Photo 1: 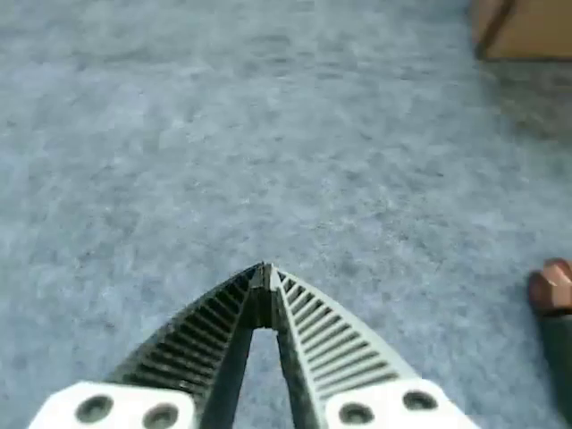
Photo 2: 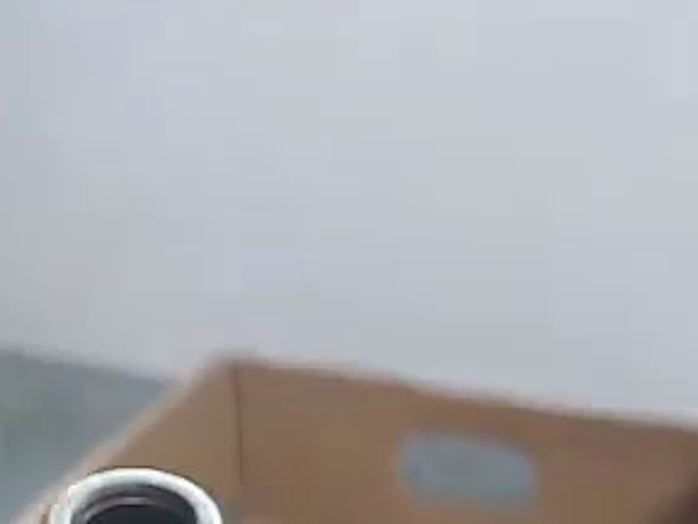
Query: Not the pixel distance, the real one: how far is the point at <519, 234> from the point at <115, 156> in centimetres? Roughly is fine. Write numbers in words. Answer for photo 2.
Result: twenty centimetres
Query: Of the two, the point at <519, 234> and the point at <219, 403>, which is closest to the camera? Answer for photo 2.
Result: the point at <219, 403>
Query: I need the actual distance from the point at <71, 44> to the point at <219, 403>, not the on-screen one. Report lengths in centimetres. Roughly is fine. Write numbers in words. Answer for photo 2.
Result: twenty-two centimetres
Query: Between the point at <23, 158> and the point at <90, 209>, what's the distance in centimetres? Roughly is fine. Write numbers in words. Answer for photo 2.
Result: five centimetres
